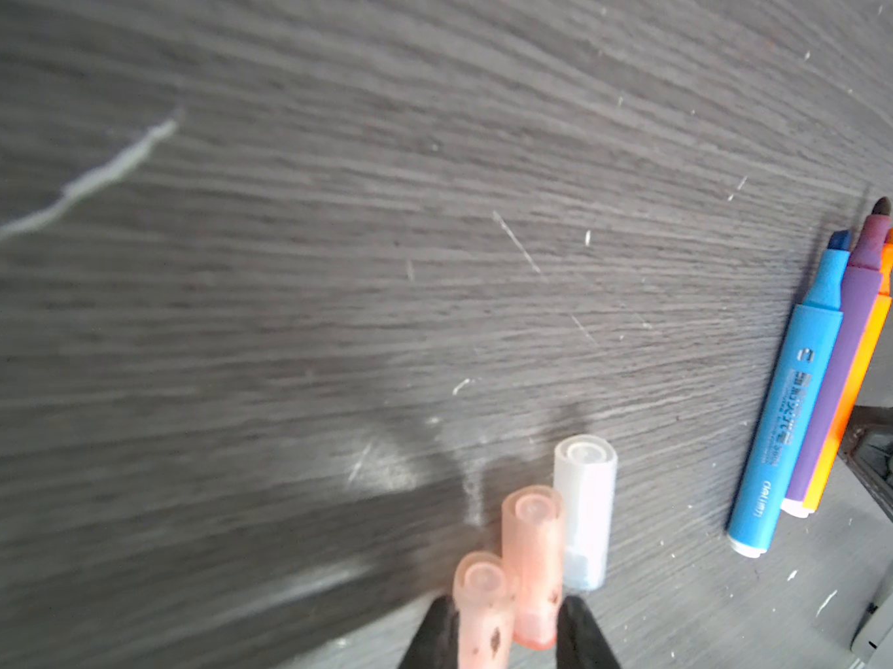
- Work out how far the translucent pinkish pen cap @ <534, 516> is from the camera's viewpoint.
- 4.0 inches.
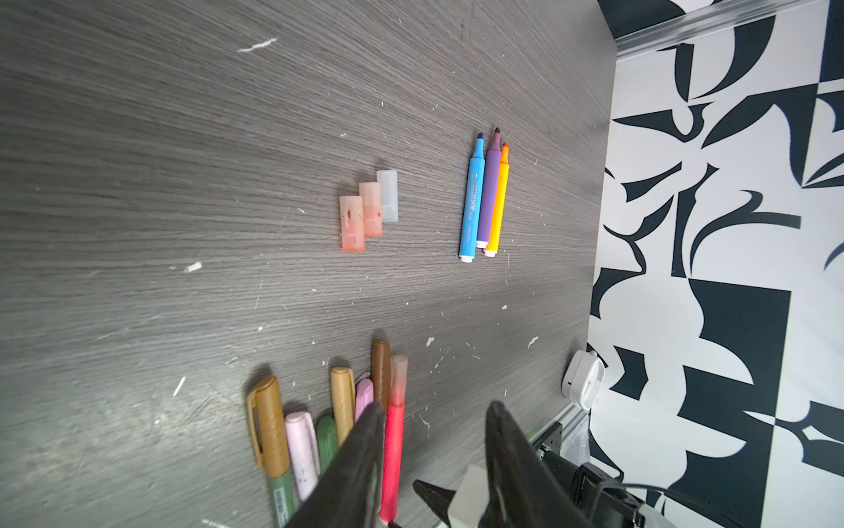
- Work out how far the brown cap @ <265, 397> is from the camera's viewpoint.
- 6.7 inches.
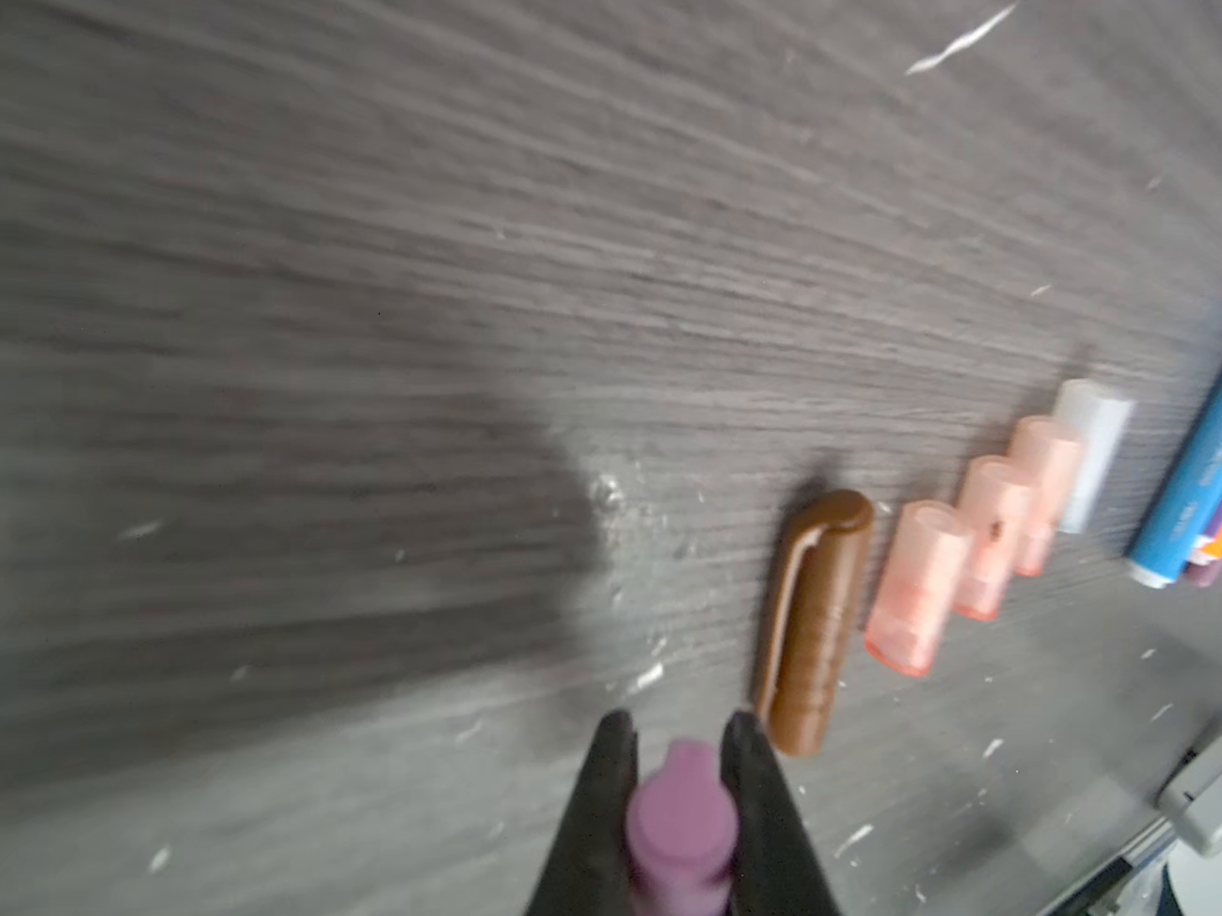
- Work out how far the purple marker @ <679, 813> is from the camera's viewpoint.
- 2.8 inches.
